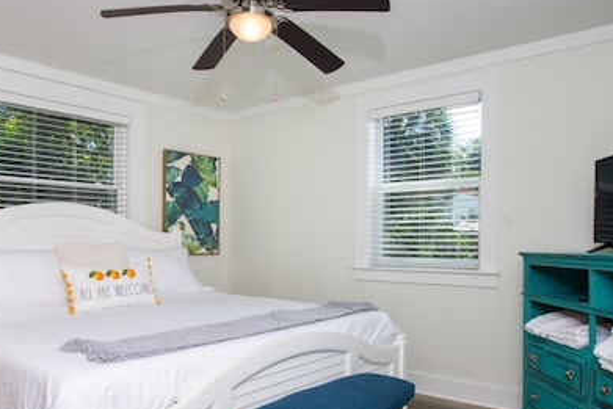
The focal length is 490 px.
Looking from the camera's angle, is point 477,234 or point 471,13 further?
point 477,234

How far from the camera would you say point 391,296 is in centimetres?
366

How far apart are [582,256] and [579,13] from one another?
4.50 ft

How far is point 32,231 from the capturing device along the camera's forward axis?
3317 millimetres

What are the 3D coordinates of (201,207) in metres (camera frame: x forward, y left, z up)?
(4.52, 0.96, -0.04)

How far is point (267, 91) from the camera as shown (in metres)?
4.12

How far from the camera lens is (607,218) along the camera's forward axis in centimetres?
255

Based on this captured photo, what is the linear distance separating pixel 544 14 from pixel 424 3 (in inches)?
27.4

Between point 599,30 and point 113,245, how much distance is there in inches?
129

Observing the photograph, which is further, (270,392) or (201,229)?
(201,229)

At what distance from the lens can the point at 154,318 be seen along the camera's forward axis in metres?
2.51

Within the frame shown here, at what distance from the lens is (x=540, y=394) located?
2.52 m

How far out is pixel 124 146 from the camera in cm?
409

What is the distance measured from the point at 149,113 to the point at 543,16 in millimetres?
3015

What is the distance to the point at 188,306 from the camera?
9.75 ft

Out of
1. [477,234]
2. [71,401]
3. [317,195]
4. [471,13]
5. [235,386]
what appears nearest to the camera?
[71,401]

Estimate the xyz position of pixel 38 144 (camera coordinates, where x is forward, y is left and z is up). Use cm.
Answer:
(361, 193, 41)

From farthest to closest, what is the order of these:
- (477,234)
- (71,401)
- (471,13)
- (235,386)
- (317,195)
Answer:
(317,195) > (477,234) > (471,13) > (235,386) > (71,401)

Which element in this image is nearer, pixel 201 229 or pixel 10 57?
pixel 10 57

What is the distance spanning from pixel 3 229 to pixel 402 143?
2.81 meters

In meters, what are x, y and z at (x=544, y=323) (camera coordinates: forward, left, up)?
(2.48, -1.25, -0.63)

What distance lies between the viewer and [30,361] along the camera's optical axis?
1.68 metres

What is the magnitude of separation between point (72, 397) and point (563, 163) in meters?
2.87
